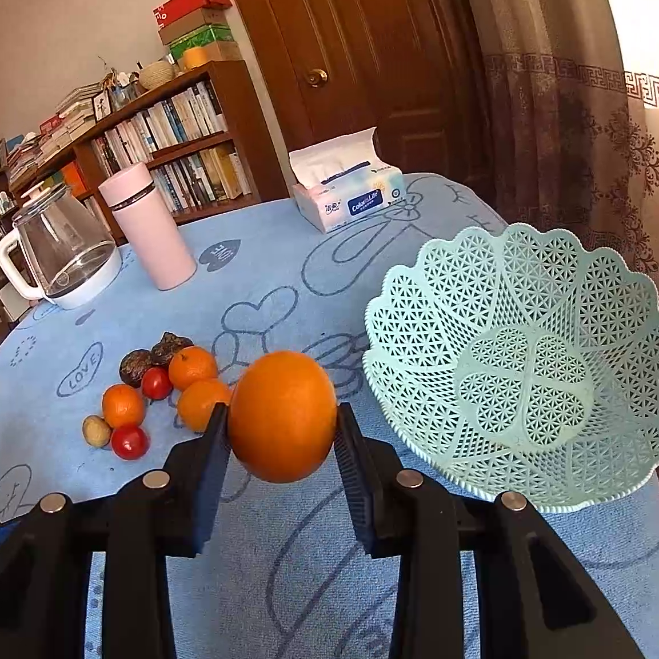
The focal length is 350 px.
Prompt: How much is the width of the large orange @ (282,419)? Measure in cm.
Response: 3.4 centimeters.

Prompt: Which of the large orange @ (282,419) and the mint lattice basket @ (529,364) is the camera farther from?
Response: The mint lattice basket.

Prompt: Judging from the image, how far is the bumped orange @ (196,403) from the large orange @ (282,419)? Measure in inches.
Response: 5.7 inches.

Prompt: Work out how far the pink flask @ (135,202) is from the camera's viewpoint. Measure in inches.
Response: 14.3 inches.

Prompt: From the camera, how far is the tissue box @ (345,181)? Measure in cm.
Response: 39.8 centimeters.

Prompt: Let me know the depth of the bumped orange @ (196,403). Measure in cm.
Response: 23.3 centimeters.

